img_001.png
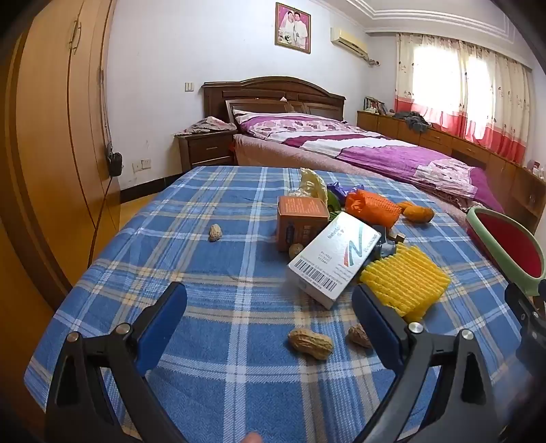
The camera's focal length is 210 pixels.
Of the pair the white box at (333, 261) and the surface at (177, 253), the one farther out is the surface at (177, 253).
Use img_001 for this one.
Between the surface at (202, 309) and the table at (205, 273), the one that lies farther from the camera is the table at (205, 273).
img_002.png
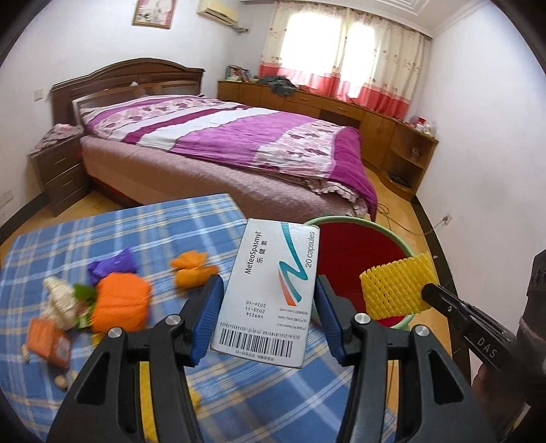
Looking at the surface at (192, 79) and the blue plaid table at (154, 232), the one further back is the surface at (192, 79).
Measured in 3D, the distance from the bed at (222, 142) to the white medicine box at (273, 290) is eighty-seven centimetres.
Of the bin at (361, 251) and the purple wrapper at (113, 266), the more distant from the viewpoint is the bin.
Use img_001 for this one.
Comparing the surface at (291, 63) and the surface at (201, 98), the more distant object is the surface at (291, 63).
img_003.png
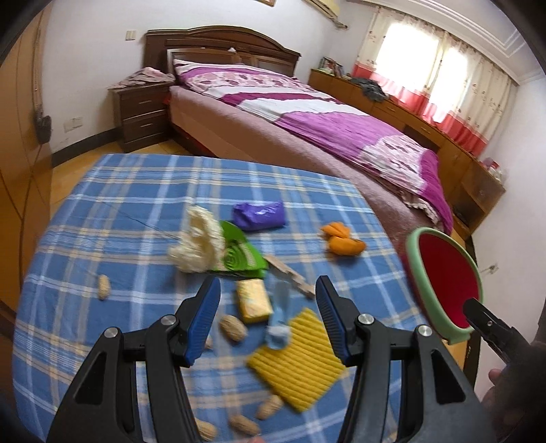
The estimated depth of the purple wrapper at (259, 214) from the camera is twenty-eight centimetres.
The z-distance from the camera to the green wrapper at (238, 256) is twenty-four centimetres.
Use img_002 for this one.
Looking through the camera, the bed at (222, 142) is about eighty-five centimetres away.
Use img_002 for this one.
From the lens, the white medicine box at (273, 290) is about eleven centimetres away.
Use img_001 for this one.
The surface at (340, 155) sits one hundred three centimetres from the camera.
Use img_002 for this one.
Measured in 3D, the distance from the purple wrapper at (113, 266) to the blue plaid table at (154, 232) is eleven centimetres.
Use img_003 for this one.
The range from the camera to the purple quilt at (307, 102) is one hundred forty centimetres.
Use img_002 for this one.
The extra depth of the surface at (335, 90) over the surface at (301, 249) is two hundred forty-two centimetres.
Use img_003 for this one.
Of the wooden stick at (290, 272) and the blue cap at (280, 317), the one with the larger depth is the wooden stick.
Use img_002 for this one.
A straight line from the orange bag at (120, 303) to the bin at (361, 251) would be forty-three centimetres long.
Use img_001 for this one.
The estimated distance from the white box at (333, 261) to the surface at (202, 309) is twelve centimetres.
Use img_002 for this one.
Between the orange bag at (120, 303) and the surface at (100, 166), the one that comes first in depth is the orange bag at (120, 303).
